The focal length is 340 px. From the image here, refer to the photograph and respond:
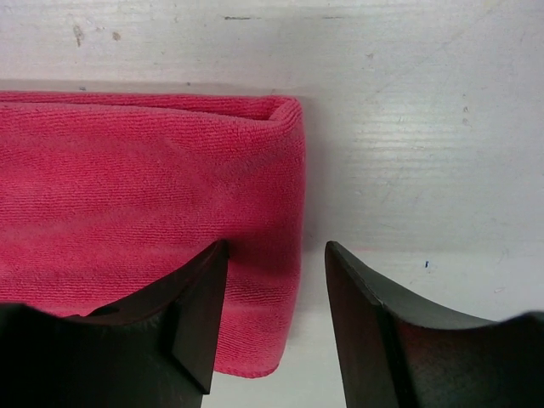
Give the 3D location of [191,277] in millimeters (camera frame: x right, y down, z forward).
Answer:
(-26, 20, 99)

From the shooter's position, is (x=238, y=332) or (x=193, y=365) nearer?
(x=193, y=365)

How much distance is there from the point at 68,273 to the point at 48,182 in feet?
0.160

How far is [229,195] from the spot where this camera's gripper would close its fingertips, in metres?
0.032

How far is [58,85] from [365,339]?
153mm

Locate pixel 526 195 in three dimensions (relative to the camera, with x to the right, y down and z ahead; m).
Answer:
(0.112, -0.006, 0.150)

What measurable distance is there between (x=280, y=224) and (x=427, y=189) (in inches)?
2.71

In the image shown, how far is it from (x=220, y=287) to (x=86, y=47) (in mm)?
110

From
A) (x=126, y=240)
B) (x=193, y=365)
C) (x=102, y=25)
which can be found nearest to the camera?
(x=193, y=365)

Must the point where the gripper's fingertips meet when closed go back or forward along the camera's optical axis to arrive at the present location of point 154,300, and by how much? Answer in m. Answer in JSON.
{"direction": "back", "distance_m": 0.068}

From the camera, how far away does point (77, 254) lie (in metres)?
0.164

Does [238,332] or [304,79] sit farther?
[238,332]

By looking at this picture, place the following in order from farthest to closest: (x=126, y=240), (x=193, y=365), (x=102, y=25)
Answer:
(x=126, y=240), (x=102, y=25), (x=193, y=365)

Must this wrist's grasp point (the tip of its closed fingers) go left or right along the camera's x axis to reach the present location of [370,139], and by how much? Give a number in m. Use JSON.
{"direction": "right", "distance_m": 0.040}

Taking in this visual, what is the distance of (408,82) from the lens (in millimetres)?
131

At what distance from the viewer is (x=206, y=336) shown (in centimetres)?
10.7

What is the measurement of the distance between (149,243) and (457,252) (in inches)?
5.96

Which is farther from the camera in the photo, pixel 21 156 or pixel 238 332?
pixel 238 332

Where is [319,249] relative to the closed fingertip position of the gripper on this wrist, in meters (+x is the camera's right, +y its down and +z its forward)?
(0.022, 0.002, 0.020)

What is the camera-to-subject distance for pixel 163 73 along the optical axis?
0.135m

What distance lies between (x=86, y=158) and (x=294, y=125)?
0.090 m

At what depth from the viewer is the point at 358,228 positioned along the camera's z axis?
6.41 inches

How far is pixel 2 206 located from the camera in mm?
152

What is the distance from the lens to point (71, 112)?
0.127 m

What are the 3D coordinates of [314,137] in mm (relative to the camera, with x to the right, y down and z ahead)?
(15, -31, 143)

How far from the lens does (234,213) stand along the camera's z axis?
14.7 cm

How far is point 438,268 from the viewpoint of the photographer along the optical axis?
0.560 ft
